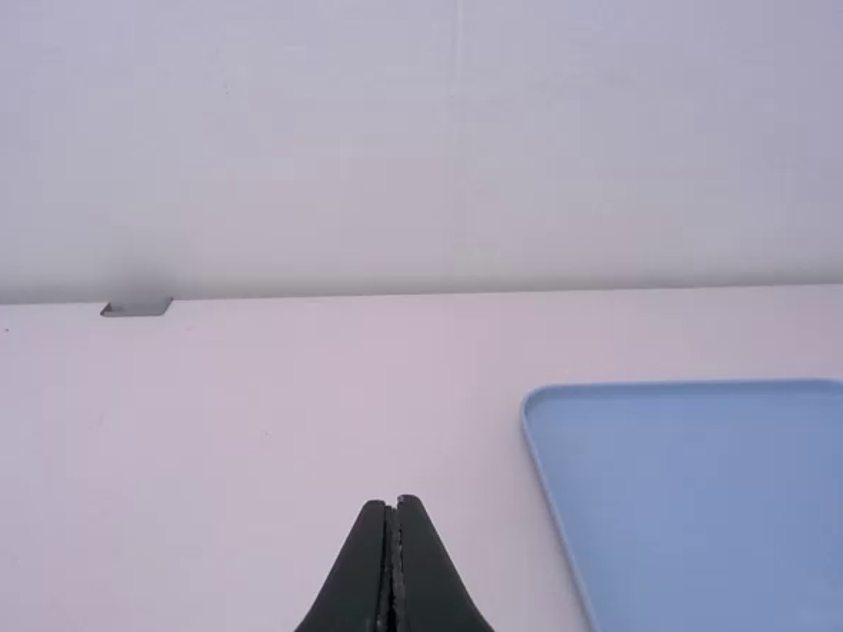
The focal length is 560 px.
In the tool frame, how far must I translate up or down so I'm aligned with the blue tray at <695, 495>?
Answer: Down by 17.5cm.
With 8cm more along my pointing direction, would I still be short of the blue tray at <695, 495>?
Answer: Yes.
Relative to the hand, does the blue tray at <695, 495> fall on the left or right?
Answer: Right.
